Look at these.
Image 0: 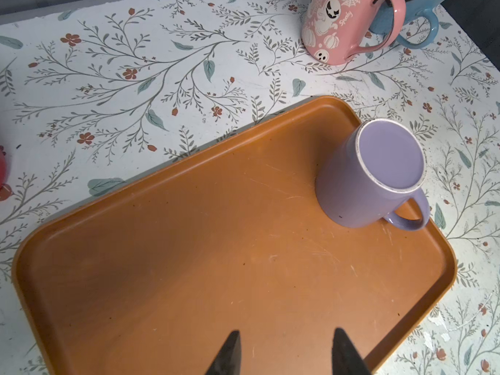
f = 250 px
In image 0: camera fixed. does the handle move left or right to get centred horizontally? Left.
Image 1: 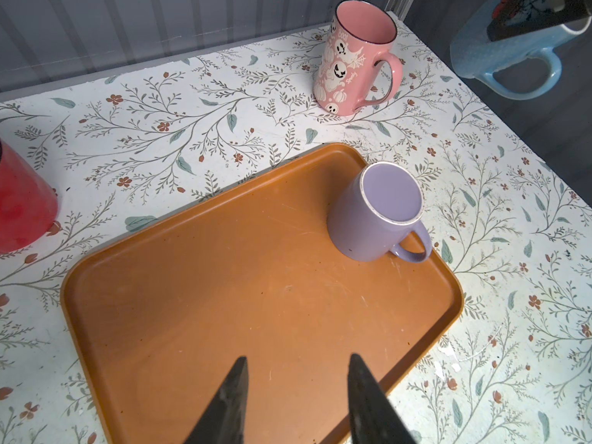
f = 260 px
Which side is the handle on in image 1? Right.
